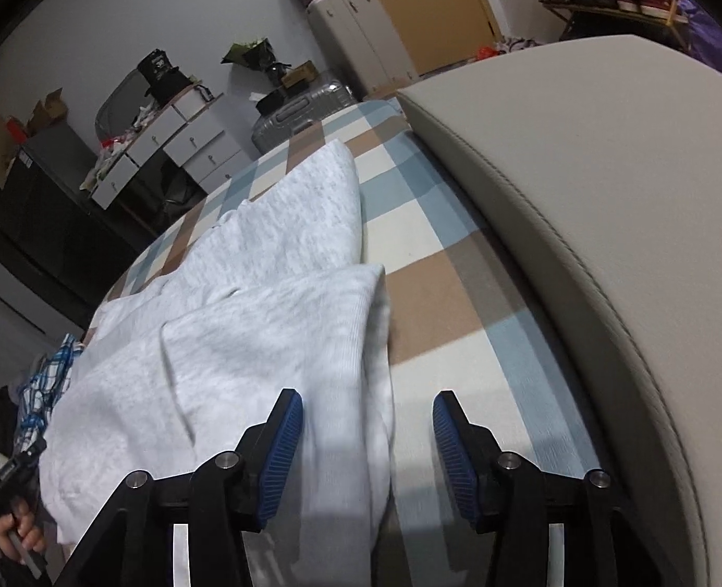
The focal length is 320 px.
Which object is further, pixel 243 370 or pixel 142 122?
pixel 142 122

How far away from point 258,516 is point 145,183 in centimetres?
236.3

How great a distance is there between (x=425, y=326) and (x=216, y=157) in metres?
1.677

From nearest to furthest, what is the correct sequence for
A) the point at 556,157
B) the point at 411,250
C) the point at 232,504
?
the point at 232,504 < the point at 556,157 < the point at 411,250

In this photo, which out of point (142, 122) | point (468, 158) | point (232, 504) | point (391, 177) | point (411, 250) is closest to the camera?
point (232, 504)

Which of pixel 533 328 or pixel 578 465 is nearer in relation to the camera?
pixel 578 465

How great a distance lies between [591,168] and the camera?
11.0 centimetres

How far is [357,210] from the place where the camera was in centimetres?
20.4

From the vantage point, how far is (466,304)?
16.0cm

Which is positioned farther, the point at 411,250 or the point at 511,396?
the point at 411,250

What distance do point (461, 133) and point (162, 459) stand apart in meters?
0.249

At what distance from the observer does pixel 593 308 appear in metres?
0.087

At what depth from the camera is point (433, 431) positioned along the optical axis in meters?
0.130

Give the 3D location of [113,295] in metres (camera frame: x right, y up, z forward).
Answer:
(-0.513, 0.005, 0.524)

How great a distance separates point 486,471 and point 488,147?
0.150 m

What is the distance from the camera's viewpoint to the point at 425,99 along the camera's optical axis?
21.9 centimetres

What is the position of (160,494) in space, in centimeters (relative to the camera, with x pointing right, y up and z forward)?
(-5.4, -5.2, 6.1)

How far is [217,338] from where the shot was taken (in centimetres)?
14.8

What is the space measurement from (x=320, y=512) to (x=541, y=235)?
0.132 metres

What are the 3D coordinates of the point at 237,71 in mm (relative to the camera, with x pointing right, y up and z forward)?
(-717, 1310, 1457)

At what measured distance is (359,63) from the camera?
3.908 feet

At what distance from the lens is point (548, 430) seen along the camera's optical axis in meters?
0.108

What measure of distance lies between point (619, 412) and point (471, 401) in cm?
6.7
